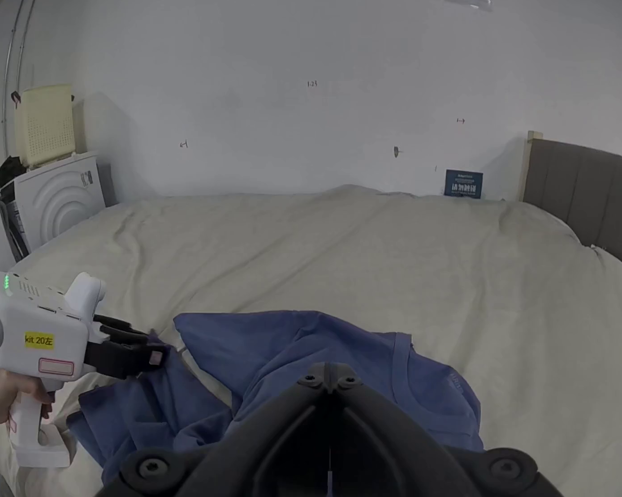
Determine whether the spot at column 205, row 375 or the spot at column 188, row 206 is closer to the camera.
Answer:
The spot at column 205, row 375
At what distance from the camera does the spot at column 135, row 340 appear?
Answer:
Approximately 248 millimetres
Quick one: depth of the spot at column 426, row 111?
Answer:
Approximately 858 millimetres
